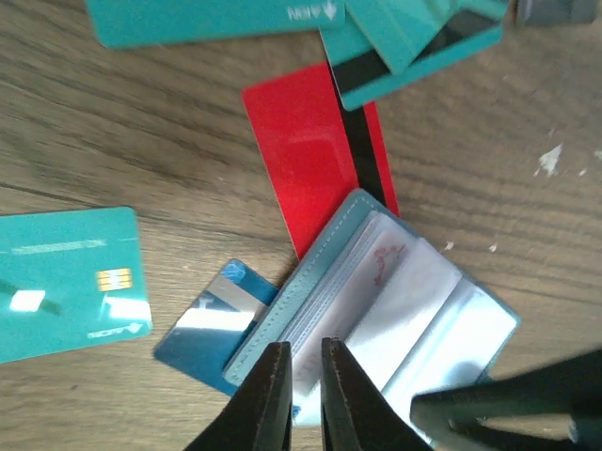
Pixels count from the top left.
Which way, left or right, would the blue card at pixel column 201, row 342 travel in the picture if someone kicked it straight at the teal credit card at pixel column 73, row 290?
Left.
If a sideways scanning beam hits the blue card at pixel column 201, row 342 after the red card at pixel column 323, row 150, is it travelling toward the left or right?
Left.
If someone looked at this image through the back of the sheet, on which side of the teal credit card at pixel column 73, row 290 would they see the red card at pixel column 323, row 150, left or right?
Left.
